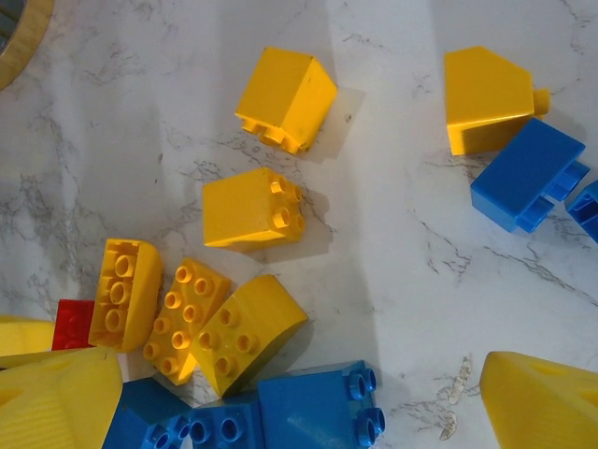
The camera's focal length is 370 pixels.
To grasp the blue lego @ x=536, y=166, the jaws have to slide right.
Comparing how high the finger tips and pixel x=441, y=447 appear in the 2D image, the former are higher.
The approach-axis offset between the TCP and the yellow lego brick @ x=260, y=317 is 7.1 cm.
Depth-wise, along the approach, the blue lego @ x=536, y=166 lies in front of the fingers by 5.1 cm.
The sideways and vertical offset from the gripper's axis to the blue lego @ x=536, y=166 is 7.9 cm right and 3.9 cm up.
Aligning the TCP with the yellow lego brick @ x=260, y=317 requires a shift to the left.
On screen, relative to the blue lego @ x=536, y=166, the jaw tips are lower.
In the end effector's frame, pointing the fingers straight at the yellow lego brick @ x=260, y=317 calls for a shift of 2.0 cm left and 4.0 cm down.
